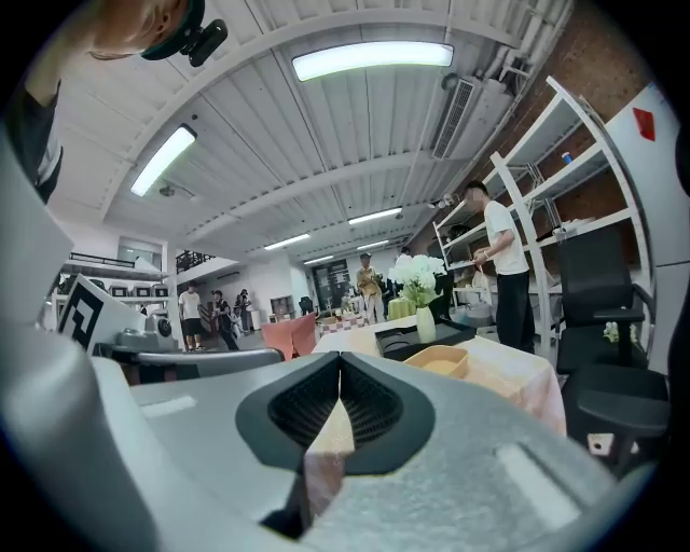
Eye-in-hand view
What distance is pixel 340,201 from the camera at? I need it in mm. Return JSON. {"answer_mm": 3257}
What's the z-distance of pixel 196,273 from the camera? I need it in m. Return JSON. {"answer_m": 4.725}
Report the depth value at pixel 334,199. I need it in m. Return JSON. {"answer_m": 3.168}
